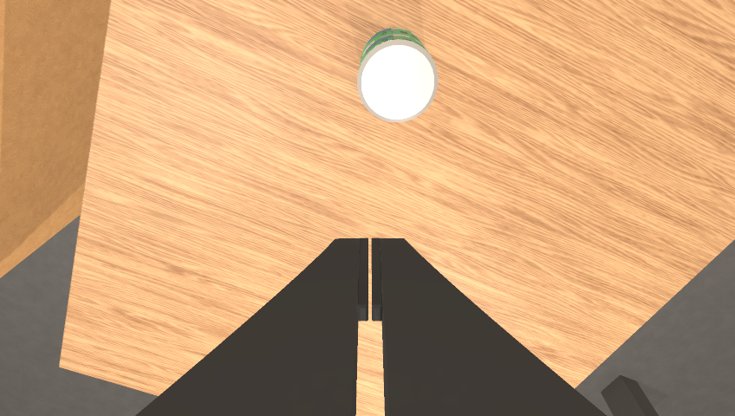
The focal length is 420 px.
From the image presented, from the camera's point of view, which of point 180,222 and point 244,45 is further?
point 180,222

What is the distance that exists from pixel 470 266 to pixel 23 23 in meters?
0.76

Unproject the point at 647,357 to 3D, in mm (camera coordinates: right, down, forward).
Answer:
(1289, 688, 1911)

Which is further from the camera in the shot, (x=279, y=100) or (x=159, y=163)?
(x=159, y=163)

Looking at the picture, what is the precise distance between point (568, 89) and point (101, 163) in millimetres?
586

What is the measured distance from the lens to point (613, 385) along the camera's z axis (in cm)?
197.8

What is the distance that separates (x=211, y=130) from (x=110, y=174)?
158mm

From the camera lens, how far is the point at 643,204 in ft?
1.81

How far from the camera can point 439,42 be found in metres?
0.46

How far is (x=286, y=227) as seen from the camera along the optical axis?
1.906ft

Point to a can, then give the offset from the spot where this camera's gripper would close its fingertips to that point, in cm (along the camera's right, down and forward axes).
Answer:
[396, 75], offset (2.5, -12.8, 26.1)

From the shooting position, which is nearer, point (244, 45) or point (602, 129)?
point (244, 45)

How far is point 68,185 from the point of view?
0.94 metres

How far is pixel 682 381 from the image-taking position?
1.98 metres

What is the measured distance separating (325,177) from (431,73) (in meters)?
0.22

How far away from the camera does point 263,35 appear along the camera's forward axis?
18.15 inches

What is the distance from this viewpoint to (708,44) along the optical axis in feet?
1.50

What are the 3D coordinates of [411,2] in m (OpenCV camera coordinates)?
(0.047, -0.219, 0.442)
